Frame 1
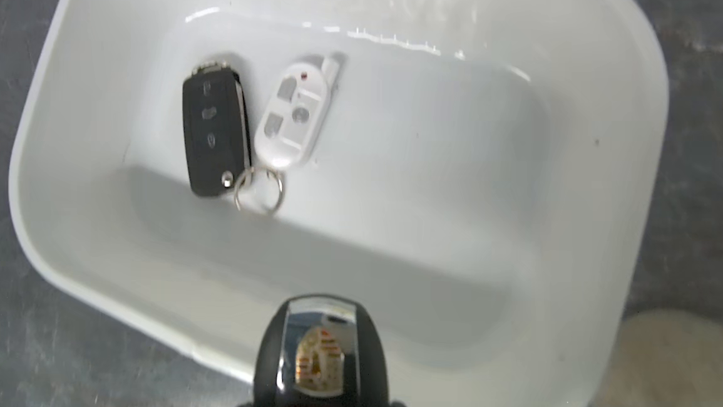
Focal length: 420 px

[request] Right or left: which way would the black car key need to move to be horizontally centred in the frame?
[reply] right
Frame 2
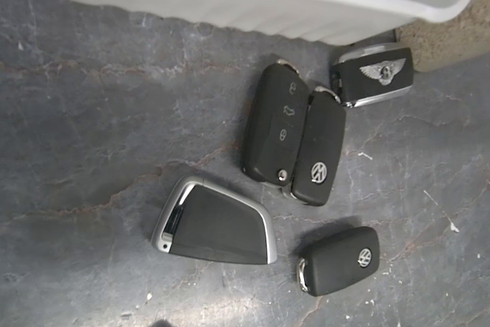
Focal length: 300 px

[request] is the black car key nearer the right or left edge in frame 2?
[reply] right
